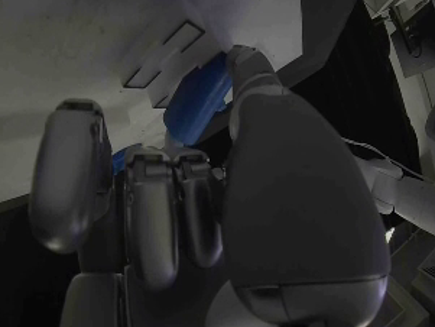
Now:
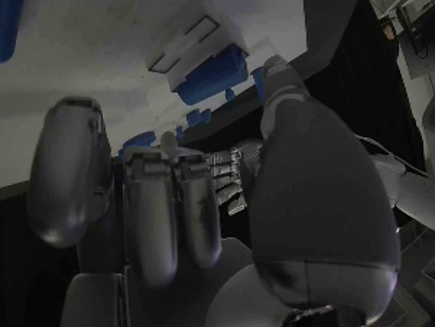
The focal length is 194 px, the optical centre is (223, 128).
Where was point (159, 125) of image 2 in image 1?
[146, 137]
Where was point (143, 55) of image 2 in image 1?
[116, 70]
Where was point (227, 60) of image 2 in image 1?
[216, 70]
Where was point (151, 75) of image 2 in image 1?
[128, 91]
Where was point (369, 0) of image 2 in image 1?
[362, 0]
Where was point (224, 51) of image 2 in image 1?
[212, 60]
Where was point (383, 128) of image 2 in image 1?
[378, 129]
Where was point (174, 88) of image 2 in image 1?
[156, 104]
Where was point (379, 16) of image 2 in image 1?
[372, 16]
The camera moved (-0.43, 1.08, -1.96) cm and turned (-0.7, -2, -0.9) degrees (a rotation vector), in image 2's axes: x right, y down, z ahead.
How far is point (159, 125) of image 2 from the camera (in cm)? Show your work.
In image 1: (146, 137)
Lens distortion: small
Without the rotation = (146, 137) rotated by (0.7, 2, 0.9) degrees = (154, 133)
Shift in y = 133 - 125 = 8 px, too small to triangulate
Estimated depth ~ 31.3 cm
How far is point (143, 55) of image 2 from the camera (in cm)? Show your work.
In image 1: (116, 70)
Lens distortion: too large to triangulate
Estimated depth ~ 13.6 cm
